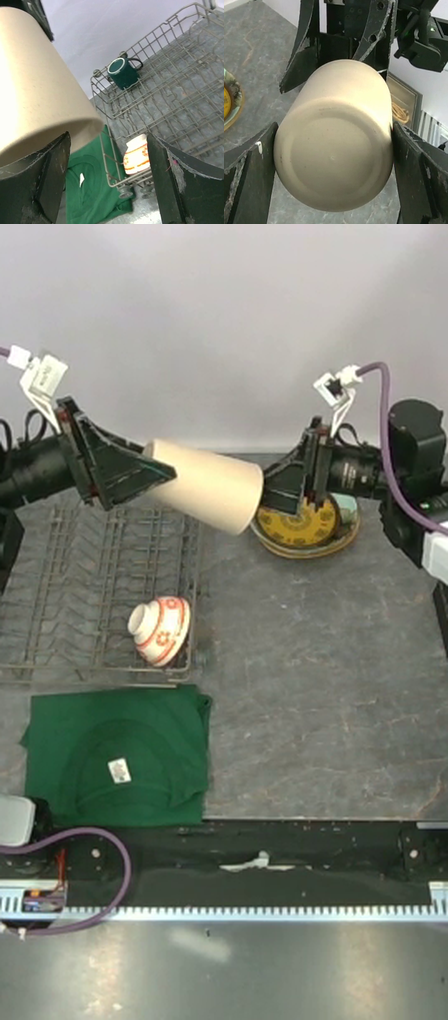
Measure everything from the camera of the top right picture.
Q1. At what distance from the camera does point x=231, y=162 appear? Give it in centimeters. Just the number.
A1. 9

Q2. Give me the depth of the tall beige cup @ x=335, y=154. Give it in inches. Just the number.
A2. 5

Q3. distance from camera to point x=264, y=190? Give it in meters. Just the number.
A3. 0.12

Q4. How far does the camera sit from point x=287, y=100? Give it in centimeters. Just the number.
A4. 68

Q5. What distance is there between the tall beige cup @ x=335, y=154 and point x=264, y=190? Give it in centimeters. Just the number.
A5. 4

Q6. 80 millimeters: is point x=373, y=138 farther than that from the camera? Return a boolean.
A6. true

